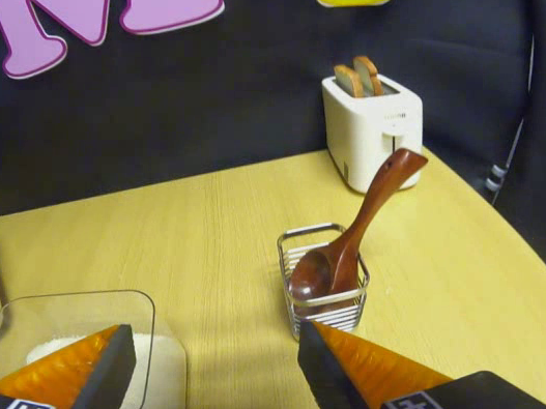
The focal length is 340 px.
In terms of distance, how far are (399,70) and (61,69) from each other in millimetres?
598

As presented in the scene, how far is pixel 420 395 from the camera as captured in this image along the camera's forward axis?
7.8 centimetres

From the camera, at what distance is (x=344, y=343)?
4.94 inches

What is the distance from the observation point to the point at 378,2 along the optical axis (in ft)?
1.541

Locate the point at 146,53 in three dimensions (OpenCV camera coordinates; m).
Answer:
(-0.181, -0.260, 0.430)

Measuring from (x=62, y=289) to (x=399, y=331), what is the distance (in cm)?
48.1

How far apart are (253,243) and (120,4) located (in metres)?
0.438

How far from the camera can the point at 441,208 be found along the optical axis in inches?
18.81

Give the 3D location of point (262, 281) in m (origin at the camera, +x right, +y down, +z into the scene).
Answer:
(-0.011, 0.112, 0.422)

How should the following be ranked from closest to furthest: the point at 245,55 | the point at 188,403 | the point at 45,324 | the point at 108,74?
the point at 188,403
the point at 45,324
the point at 108,74
the point at 245,55

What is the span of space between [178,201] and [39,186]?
308 millimetres

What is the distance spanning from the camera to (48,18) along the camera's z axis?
31.9 centimetres

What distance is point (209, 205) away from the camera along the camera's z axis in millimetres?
574

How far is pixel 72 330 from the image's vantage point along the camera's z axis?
32.6 cm

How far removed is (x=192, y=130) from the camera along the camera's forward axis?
0.575 metres

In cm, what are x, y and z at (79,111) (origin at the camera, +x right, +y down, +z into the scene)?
(-31.6, -17.8, 46.9)

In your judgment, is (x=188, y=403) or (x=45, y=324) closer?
(x=188, y=403)

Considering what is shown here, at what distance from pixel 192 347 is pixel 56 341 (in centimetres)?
17.8

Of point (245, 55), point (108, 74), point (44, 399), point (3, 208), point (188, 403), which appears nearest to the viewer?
point (44, 399)

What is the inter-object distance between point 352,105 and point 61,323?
51.1 cm

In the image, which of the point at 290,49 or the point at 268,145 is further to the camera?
the point at 268,145

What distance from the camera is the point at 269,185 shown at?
0.601 metres

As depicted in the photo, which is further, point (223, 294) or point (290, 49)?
point (290, 49)
